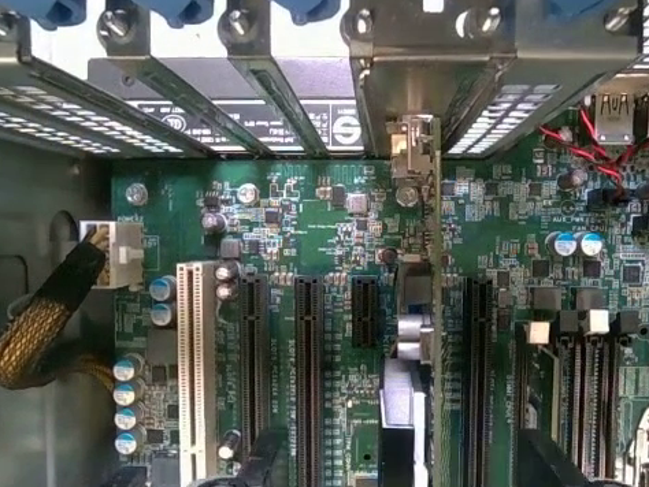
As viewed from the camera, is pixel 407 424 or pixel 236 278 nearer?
pixel 407 424

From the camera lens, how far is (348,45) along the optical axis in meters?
0.091

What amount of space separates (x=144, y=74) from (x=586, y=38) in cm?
7.8

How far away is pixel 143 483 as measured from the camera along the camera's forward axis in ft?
0.656

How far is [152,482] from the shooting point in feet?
0.658

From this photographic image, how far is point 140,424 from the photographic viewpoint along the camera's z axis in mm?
203

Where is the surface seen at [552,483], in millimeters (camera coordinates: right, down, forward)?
(51, 54, 115)

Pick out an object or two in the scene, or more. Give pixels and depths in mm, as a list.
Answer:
- gpu (405, 401): 134 mm
- motherboard (297, 211): 199 mm

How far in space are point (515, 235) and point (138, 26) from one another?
5.68 inches

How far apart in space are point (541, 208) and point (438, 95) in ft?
0.319

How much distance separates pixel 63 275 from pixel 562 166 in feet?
0.538

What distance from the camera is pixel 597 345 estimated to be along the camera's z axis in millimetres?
180

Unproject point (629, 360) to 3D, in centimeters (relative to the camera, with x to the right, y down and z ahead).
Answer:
(11.2, 4.3, 18.9)

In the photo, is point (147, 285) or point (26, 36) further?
point (147, 285)

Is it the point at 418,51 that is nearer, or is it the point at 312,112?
the point at 418,51

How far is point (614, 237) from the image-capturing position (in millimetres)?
188

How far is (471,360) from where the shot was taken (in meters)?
0.188

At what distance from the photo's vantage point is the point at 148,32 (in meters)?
0.092
